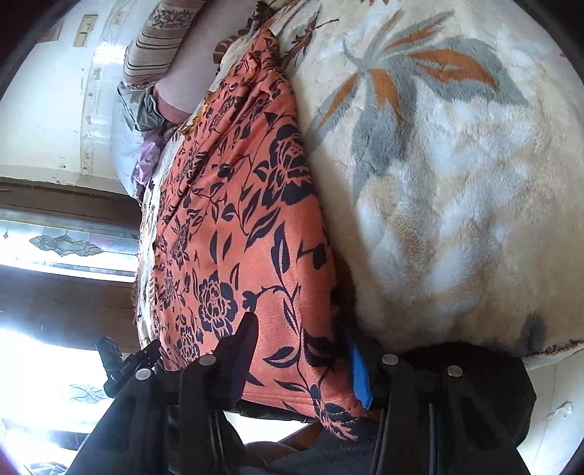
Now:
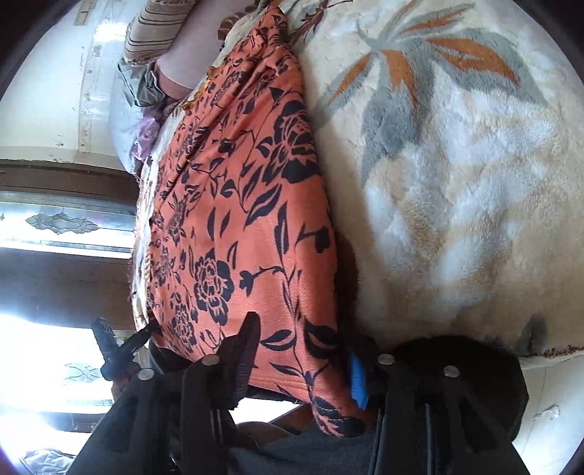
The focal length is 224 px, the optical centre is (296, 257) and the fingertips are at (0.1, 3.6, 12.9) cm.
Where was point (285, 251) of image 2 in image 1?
[285, 270]
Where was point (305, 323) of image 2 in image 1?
[305, 336]
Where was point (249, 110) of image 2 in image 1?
[246, 135]
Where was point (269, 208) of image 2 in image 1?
[268, 229]
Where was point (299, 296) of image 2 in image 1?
[299, 311]
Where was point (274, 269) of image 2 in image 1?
[274, 288]
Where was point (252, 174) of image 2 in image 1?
[250, 198]
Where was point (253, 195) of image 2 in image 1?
[253, 218]
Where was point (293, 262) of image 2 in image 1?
[295, 280]
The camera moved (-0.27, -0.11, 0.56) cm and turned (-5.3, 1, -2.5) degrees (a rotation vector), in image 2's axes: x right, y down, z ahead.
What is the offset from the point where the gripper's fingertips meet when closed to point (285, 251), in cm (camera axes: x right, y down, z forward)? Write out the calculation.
Same point in image 1: (285, 270)
Lens distortion: small
Without the rotation = (285, 270) rotated by (5.3, -1, 2.5) degrees = (281, 249)
Disparity in x = 281 − 285 = -4 px, too small to triangulate
Estimated depth ≈ 12.2 cm
Right of the camera = (x − centre x) × depth / focal length = (285 − 296) × 12.2 / 224 = -0.6 cm
Down from the camera = (y − centre y) × depth / focal length = (251 − 257) × 12.2 / 224 = -0.3 cm
From the fingertips = (right, down, depth) − fingertips = (-0.6, -0.3, 12.2) − (0.1, 3.6, 12.9) = (-0.7, -3.9, -0.7) cm
Between the fingers? no
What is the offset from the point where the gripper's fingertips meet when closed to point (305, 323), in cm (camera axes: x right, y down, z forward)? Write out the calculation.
Same point in image 1: (305, 336)
Lens distortion: small
Without the rotation = (305, 336) rotated by (5.3, -1, 2.5) degrees = (298, 314)
Disparity in y = 314 − 323 = -9 px, too small to triangulate
Estimated depth ≈ 10.4 cm
Right of the camera = (x − centre x) × depth / focal length = (305 − 296) × 10.4 / 224 = 0.4 cm
Down from the camera = (y − centre y) × depth / focal length = (323 − 257) × 10.4 / 224 = 3.1 cm
From the fingertips = (right, down, depth) − fingertips = (0.4, 3.1, 10.4) − (0.1, 3.6, 12.9) = (0.3, -0.5, -2.5) cm
Between the fingers? maybe
